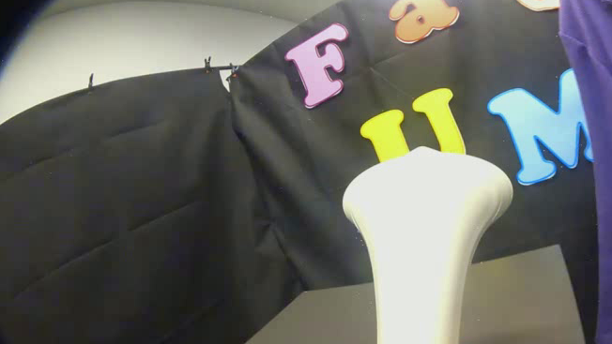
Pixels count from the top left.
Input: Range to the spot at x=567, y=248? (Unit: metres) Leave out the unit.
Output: 0.561
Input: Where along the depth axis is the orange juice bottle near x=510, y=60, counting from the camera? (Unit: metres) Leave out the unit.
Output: No orange juice bottle in this image.
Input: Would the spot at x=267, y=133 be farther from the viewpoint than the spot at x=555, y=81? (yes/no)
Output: Yes.
